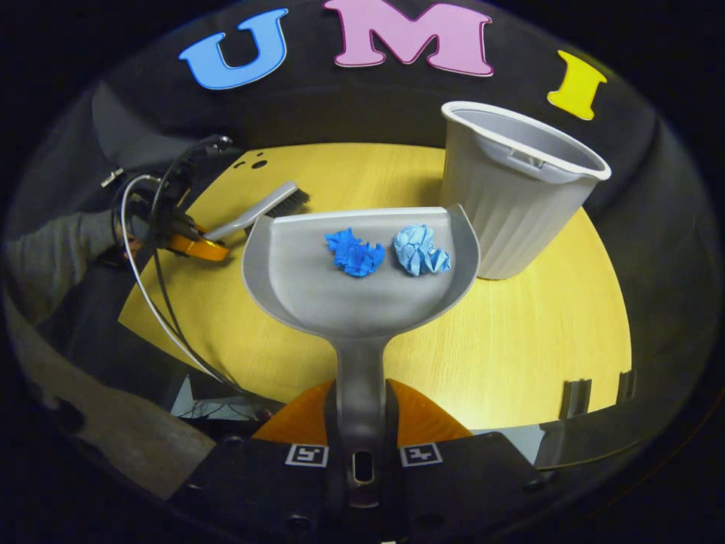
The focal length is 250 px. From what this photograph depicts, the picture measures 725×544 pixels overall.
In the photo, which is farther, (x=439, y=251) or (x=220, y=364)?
(x=220, y=364)

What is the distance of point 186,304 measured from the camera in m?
0.356

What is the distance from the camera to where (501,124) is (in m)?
0.260

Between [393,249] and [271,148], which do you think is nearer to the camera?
[393,249]

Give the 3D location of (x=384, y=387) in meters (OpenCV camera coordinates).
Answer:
(0.012, 0.067, 0.112)

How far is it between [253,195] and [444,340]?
540 mm

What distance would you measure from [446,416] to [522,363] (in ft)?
0.900

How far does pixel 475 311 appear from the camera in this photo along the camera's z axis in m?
0.324

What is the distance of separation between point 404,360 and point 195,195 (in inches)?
32.09

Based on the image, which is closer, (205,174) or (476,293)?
(476,293)

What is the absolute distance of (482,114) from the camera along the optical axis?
252 mm

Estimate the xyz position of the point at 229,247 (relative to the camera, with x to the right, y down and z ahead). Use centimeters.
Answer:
(-25.9, -5.6, 42.0)

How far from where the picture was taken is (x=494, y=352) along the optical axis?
0.286 metres

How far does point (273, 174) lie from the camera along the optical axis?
1.856ft

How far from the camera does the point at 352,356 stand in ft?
0.398

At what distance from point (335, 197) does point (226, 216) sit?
10.23 inches

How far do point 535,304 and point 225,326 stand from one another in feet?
1.650

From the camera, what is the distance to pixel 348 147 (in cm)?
62.0

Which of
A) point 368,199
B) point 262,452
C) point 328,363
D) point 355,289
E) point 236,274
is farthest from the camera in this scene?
point 368,199

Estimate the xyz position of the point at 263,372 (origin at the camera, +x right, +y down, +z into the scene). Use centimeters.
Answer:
(-13.8, 15.9, 28.9)

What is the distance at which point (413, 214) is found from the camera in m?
0.192

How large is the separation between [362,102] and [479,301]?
0.581 meters

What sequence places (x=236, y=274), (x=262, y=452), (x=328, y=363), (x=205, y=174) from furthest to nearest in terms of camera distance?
(x=205, y=174)
(x=236, y=274)
(x=328, y=363)
(x=262, y=452)
